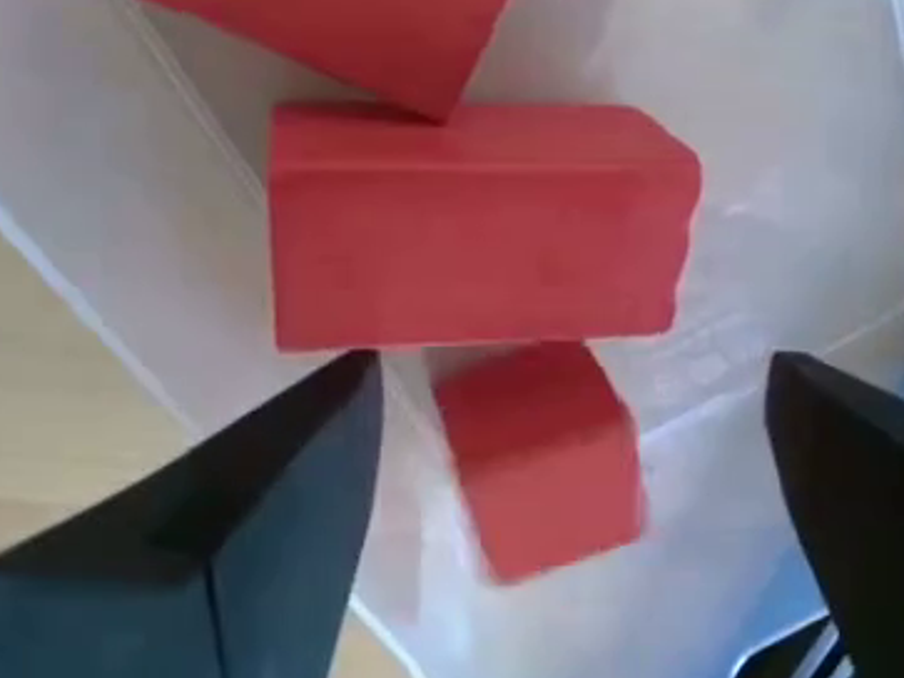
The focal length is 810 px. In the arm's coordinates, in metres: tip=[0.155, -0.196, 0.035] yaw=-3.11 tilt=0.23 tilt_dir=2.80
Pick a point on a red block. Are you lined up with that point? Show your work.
Red block: pixel (486, 228)
Spot straight below the gripper: (549, 342)
Error right in the picture: about -0.009 m
Error up in the picture: about 0.019 m
Picture right, in the arm's axes = (cos(yaw), sin(yaw)) = (cos(-3.11), sin(-3.11)) = (-1.000, -0.032)
Picture up, in the arm's axes = (-sin(yaw), cos(yaw)) = (0.032, -1.000)
Move = error right * picture right + error up * picture up = -0.009 * (-1.000, -0.032) + 0.019 * (0.032, -1.000) = (0.010, -0.019) m
Goal = tip + move = (0.155, -0.196) + (0.010, -0.019) = (0.165, -0.215) m
Length of the move = sqrt(0.010^2 + (-0.019)^2) = 0.021 m
Lined up (within 0.02 m)? 0.021 >= 0.02, so no
